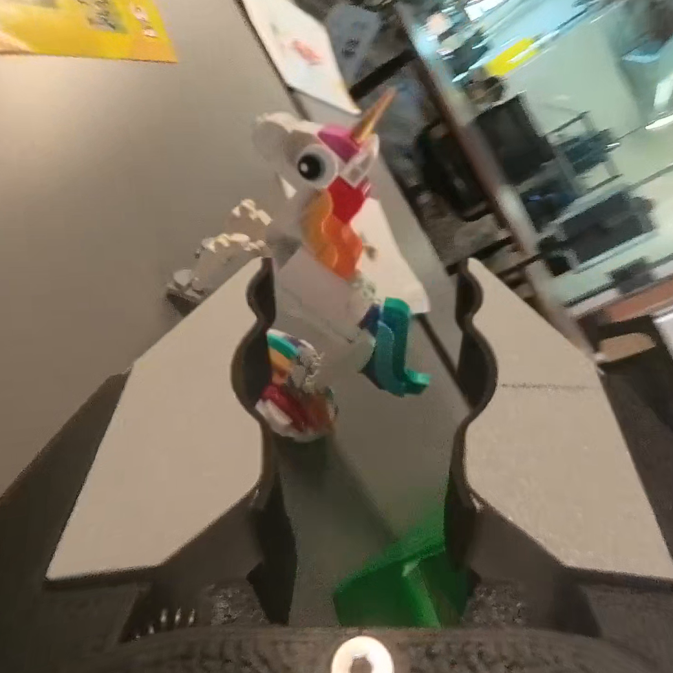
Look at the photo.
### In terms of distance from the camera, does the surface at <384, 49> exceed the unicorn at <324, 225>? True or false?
true

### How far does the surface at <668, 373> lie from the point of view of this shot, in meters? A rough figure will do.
about 1.72 meters

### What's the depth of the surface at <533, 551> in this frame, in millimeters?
about 65 millimeters

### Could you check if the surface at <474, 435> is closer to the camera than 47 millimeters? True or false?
false

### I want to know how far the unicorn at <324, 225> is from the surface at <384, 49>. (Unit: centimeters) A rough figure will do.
about 535 centimeters

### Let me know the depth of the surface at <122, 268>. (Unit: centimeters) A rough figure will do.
about 23 centimeters

